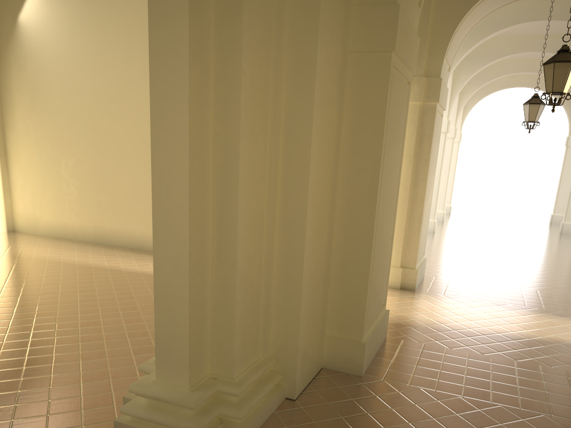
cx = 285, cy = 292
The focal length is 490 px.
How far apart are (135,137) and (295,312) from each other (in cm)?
855

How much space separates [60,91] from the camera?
12.2 meters

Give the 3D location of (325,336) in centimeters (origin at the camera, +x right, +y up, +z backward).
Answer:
(49, -55, -592)

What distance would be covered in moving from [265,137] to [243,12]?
100 centimetres

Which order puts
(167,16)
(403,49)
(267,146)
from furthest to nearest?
(403,49) → (267,146) → (167,16)

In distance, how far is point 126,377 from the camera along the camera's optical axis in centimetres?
551

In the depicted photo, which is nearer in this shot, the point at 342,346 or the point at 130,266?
the point at 342,346

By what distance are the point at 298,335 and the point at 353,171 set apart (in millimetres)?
1919

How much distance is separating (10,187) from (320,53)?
1220 cm

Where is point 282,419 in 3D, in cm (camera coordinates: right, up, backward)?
(-3, -126, -480)

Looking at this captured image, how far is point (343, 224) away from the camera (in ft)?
18.3

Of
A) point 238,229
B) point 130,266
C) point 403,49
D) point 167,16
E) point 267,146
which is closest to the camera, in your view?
point 167,16

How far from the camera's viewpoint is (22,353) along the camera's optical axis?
5.97 meters

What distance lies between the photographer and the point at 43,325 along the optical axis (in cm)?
690

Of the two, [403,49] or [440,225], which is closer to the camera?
[403,49]

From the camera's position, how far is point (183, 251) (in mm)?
3953

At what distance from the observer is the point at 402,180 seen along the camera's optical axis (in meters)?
9.44

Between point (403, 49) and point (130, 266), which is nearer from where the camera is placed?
point (403, 49)

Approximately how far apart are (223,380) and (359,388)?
5.84 feet

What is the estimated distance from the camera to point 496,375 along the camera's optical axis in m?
6.08

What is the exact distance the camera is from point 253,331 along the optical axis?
15.6ft

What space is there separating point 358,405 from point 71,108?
35.8 feet

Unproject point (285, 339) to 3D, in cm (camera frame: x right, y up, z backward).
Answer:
(0, -50, -506)
